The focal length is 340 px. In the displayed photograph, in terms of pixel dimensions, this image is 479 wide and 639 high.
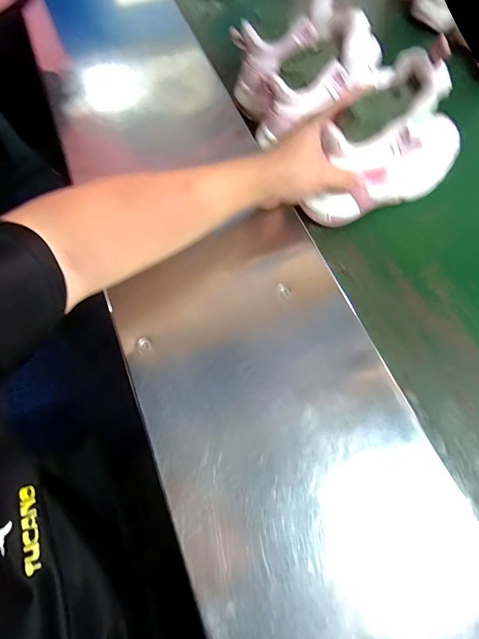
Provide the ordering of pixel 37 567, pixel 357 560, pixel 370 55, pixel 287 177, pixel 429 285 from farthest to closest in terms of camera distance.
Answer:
1. pixel 370 55
2. pixel 429 285
3. pixel 287 177
4. pixel 357 560
5. pixel 37 567

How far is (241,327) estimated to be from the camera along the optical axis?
16.04 inches

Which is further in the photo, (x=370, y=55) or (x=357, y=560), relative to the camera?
(x=370, y=55)

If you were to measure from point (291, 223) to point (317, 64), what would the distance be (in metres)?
0.17

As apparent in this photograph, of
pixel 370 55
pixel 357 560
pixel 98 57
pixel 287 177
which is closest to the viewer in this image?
pixel 357 560

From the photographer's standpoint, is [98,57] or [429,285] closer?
[429,285]

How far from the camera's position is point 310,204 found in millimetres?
396

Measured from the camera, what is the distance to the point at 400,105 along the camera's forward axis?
32.8cm

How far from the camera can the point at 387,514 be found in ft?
0.97

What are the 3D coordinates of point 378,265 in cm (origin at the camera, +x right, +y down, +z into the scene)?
(16.7, -6.6, 41.3)

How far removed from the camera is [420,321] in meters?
0.38

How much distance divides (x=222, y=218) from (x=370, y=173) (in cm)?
17.1

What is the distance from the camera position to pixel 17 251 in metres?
0.24

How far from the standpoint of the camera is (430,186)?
43.7 centimetres

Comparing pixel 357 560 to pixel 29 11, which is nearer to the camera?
pixel 357 560

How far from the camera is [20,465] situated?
262 mm

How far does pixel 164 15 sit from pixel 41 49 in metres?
0.50

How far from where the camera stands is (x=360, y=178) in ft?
1.19

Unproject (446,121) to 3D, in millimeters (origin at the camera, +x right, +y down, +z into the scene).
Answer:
(256, -244, 422)

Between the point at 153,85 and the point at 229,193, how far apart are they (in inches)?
38.45

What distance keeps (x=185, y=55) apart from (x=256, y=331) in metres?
1.02

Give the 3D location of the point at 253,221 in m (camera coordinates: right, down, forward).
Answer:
(0.017, -0.123, 0.429)

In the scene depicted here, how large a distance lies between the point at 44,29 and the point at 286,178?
1.993 feet
